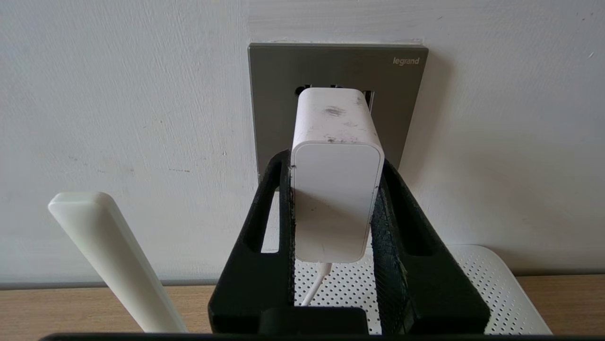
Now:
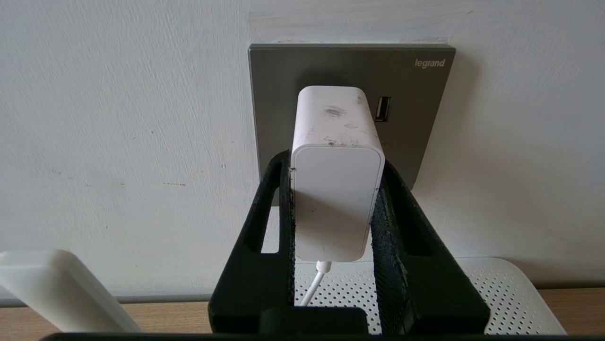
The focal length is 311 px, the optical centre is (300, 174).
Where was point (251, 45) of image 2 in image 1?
[250, 44]
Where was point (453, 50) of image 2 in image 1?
[426, 50]
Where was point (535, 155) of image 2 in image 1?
[506, 146]
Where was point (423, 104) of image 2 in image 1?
[402, 98]
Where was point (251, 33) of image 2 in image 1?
[250, 33]
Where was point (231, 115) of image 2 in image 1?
[232, 107]
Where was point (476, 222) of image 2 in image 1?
[456, 210]
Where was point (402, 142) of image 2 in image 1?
[385, 133]
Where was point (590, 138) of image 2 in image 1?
[554, 131]
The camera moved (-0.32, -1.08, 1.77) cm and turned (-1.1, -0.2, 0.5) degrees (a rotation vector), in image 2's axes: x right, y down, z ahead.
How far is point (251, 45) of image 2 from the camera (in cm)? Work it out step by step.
Match in image 1: (250, 44)
Lens distortion: small
With the camera's turn undone = (250, 44) rotated by (1.1, 0.2, -0.5) degrees = (250, 37)
Parallax in y = 37 - 45 = -8 px, too small to triangulate
Depth: about 12.5 cm
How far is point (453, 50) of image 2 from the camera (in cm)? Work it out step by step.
Match in image 1: (426, 50)
Lens distortion: small
With the camera's turn undone = (426, 50) rotated by (1.1, 0.2, -0.5) degrees = (427, 42)
Parallax in x = 427 - 453 = -26 px
Pixels from centre = 427 - 300 = 127 px
Depth = (focal length * move right - pixels from centre * move ahead) / parallax = (311 * (-0.32) - 127 * 1.77) / (-26) = (-99.52 - 224.79) / (-26) = -324.31 / (-26) = 12.5 cm
